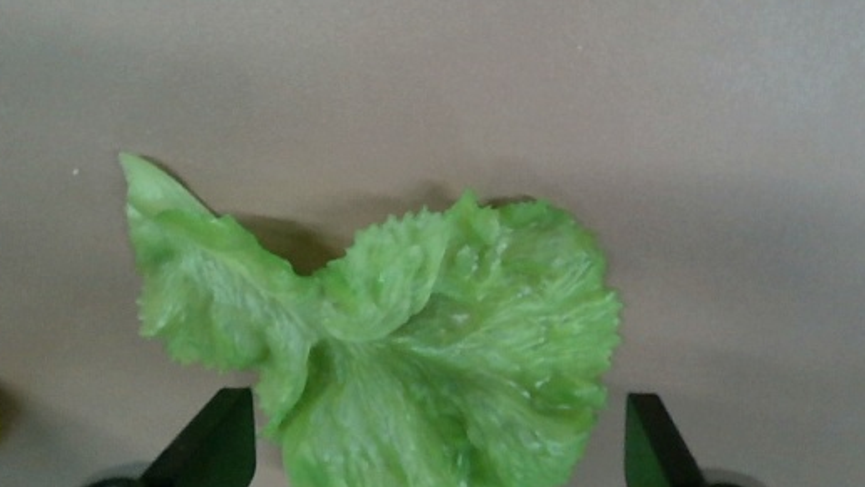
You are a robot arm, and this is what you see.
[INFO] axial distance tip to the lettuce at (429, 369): 0.042 metres
